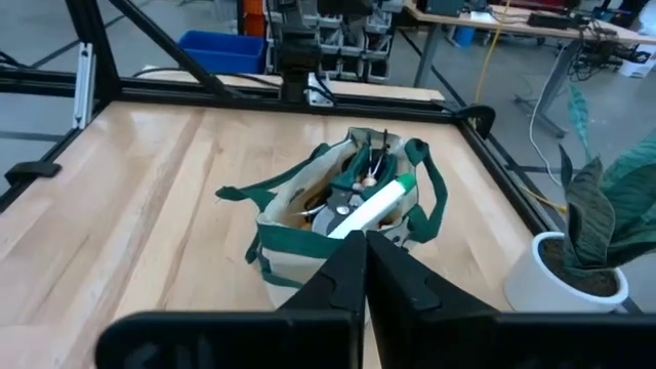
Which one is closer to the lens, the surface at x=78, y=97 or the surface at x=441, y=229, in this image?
the surface at x=441, y=229

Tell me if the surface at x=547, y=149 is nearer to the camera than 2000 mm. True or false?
false

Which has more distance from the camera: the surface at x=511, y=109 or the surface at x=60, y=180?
the surface at x=511, y=109

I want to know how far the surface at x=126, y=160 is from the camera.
519 mm

